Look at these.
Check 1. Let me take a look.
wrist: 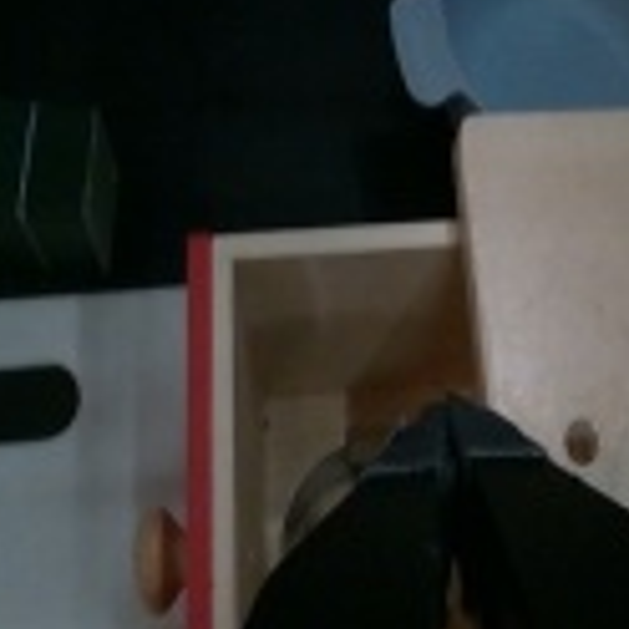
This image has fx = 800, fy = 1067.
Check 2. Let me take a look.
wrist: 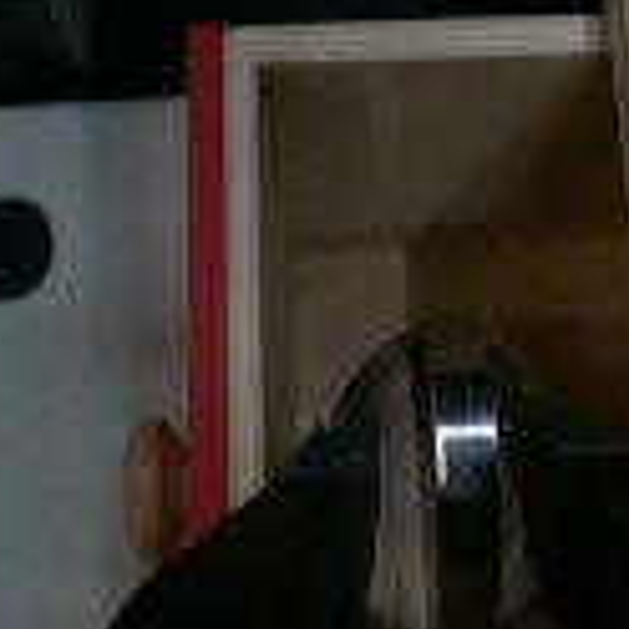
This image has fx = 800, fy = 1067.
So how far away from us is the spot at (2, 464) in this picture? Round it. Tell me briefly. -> Estimated at 24 cm.
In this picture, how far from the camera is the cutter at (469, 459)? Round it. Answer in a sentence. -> The depth is 13 cm.
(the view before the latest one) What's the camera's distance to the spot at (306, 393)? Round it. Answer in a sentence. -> Its depth is about 30 cm.
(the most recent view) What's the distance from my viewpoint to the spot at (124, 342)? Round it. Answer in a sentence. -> It's about 24 cm away.
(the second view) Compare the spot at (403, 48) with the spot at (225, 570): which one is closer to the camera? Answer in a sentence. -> The spot at (225, 570) is closer to the camera.
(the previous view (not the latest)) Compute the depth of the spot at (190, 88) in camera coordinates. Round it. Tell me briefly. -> 37 cm, roughly.
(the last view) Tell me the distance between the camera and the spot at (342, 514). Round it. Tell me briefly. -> Around 10 cm.
